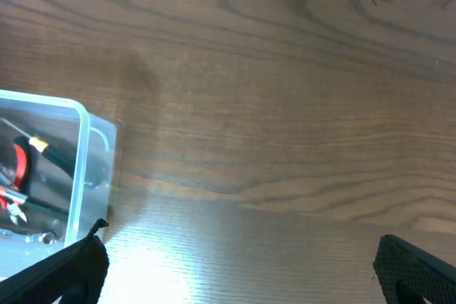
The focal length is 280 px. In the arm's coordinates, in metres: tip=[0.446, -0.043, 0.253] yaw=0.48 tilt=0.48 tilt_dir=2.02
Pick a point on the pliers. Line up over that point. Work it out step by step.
Pliers: pixel (22, 148)
Going straight down, the gripper lands at: (235, 194)
Gap right in the picture ≈ -0.262 m
Gap up in the picture ≈ 0.055 m
Picture right, in the arm's axes = (cos(yaw), sin(yaw)) = (cos(0.48), sin(0.48)) = (0.887, 0.462)
Picture up, in the arm's axes = (-sin(yaw), cos(yaw)) = (-0.462, 0.887)
Move = gap right × picture right + gap up × picture up = -0.262 × (0.887, 0.462) + 0.055 × (-0.462, 0.887) = (-0.258, -0.072) m
Target = tip + move = (0.446, -0.043) + (-0.258, -0.072) = (0.188, -0.115) m
Distance to move = √((-0.258)² + (-0.072)²) = 0.268 m
Lined up already (within 0.02 m)? 0.268 ≥ 0.02, so no
